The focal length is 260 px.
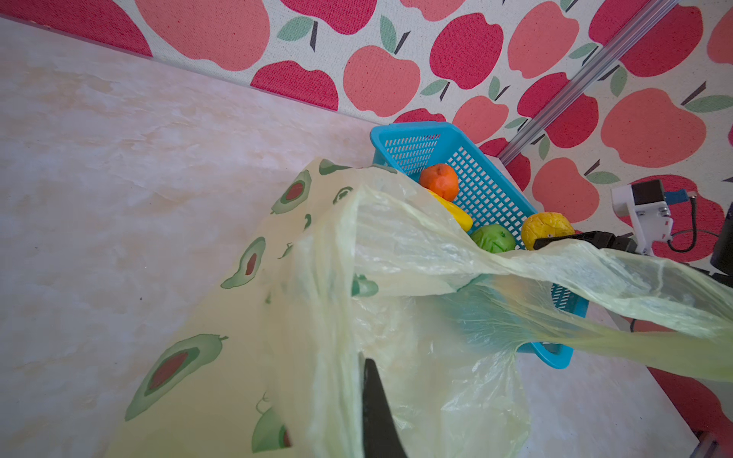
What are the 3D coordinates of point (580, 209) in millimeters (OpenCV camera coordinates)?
(596, -38, 697)

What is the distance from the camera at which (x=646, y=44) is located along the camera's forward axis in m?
0.598

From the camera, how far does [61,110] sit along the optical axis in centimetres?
29.2

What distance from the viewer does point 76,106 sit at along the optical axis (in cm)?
30.3

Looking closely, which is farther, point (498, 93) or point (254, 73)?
point (498, 93)

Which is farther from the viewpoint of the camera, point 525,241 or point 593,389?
point 593,389

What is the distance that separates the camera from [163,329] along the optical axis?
0.223 meters

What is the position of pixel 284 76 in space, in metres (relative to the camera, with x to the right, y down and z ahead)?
(-0.154, -0.275, 0.507)

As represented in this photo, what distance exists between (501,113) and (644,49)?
307 mm

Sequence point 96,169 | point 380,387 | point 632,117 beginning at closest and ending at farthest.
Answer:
point 380,387
point 96,169
point 632,117

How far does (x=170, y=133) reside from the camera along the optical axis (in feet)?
1.113

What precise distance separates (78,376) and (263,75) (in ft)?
1.595

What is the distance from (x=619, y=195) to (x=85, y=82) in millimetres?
674

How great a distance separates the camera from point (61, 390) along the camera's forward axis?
18.0 cm

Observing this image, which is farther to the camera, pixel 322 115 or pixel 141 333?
pixel 322 115

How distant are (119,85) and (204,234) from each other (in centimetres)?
25.1

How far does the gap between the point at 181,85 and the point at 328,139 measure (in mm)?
239

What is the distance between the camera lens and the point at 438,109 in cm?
66.8

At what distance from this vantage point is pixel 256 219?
0.324 m

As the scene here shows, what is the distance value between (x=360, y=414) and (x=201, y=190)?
328 millimetres

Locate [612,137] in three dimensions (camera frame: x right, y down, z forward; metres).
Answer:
(0.632, -0.206, 0.644)

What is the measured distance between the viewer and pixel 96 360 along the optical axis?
0.195 meters

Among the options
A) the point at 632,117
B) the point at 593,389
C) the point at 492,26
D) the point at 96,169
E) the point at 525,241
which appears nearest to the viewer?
the point at 96,169
